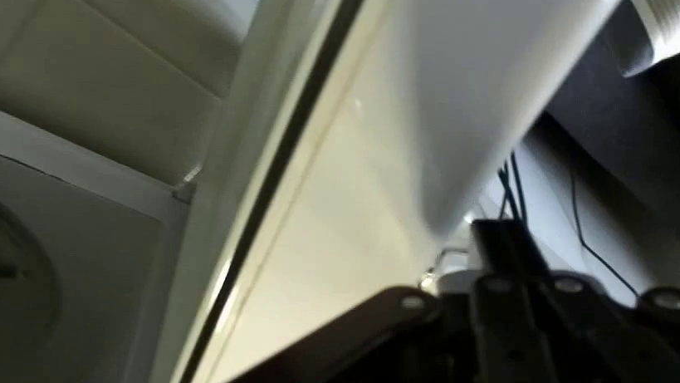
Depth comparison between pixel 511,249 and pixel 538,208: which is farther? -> pixel 538,208
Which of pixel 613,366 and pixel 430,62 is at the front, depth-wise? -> pixel 613,366
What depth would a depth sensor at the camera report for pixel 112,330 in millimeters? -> 531
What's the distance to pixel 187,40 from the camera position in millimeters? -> 433
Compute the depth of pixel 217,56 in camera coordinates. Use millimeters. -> 442
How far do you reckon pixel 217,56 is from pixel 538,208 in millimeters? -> 423
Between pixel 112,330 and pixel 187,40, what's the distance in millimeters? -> 258
